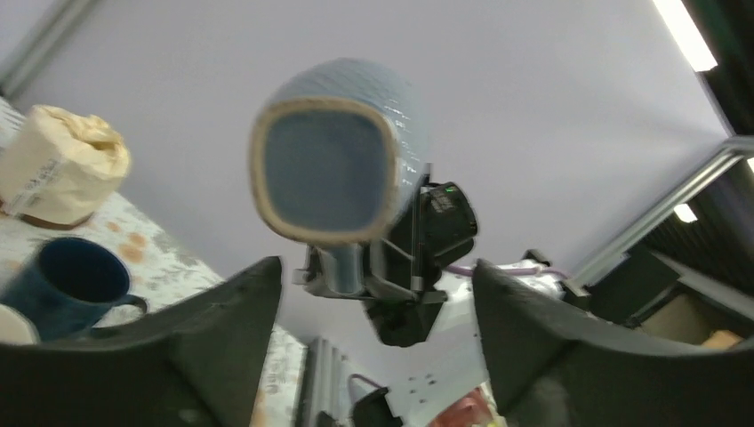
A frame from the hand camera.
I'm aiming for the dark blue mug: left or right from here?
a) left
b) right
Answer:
a)
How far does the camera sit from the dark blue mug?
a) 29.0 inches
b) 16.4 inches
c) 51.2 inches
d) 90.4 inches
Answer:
b)
